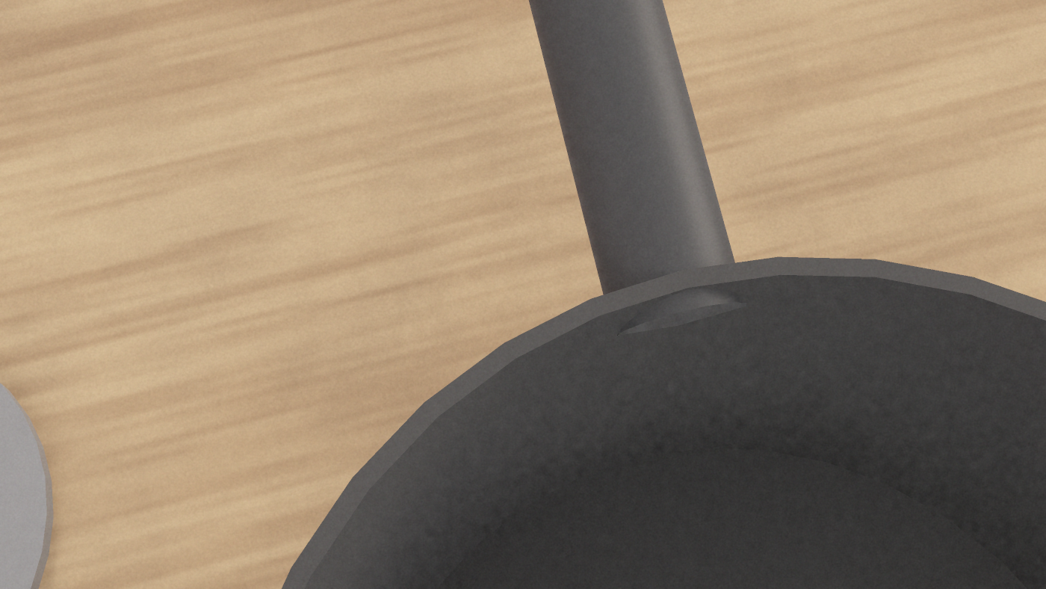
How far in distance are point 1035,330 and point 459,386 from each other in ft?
0.289

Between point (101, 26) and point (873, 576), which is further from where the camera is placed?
point (101, 26)

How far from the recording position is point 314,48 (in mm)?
310

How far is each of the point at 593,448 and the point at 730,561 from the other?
4.0 cm

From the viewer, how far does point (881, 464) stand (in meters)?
0.254

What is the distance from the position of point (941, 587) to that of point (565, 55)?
143 mm

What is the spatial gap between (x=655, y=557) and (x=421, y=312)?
7.8 centimetres

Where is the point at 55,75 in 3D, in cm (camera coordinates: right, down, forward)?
(-11.9, -5.6, 30.7)

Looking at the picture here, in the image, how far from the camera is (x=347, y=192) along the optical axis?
0.966ft

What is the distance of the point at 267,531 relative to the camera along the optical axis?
263 millimetres

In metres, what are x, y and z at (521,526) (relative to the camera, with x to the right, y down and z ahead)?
(0.000, 0.050, 0.259)

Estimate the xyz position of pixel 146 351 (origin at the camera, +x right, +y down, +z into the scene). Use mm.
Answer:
(-87, 13, 279)

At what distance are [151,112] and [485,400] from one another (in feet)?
0.528

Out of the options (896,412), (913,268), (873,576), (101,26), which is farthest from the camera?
(101,26)

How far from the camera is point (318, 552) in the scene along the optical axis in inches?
6.56

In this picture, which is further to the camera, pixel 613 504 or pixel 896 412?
pixel 613 504

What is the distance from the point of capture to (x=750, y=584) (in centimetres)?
25.4

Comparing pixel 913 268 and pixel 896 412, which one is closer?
pixel 913 268

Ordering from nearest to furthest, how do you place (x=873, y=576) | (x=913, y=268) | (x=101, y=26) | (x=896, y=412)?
(x=913, y=268) → (x=896, y=412) → (x=873, y=576) → (x=101, y=26)

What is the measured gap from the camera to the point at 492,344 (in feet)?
0.916

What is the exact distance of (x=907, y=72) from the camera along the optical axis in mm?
307

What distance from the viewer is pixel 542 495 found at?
26.1 cm

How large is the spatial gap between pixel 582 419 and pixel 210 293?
10.7 cm
